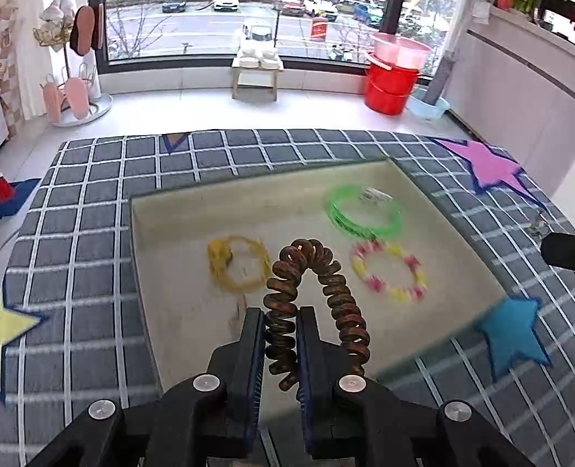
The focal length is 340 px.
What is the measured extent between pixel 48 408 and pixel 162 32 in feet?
6.540

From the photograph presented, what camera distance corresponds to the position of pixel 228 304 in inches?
9.85

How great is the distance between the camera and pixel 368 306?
0.264 metres

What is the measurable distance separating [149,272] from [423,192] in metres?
0.283

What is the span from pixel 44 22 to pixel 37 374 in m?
1.699

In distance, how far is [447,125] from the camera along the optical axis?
196.3 centimetres

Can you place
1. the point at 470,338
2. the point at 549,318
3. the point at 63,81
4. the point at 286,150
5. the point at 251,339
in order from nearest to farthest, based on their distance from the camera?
the point at 251,339 < the point at 470,338 < the point at 549,318 < the point at 286,150 < the point at 63,81

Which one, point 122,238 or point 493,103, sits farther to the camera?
point 493,103

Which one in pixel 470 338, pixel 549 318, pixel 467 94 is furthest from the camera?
pixel 467 94

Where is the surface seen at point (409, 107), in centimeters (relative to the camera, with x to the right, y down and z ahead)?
(78.4, -80.3, 197.0)

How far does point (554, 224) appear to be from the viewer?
1.345ft

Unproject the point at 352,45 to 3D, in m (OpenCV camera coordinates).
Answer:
(0.415, -1.182, 1.885)

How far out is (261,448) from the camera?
0.181 meters

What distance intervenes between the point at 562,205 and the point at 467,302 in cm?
141.6

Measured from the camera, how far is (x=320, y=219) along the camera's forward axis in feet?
1.081

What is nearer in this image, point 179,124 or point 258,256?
point 258,256

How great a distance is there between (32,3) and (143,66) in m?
0.790

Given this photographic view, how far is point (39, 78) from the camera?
128.5 centimetres

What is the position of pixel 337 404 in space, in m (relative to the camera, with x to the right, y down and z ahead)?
(0.012, 0.042, 0.075)

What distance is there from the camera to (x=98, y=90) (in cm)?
156.5

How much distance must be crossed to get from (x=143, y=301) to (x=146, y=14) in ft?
6.350

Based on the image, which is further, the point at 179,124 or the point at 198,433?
the point at 179,124

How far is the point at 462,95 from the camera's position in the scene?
1.858 meters
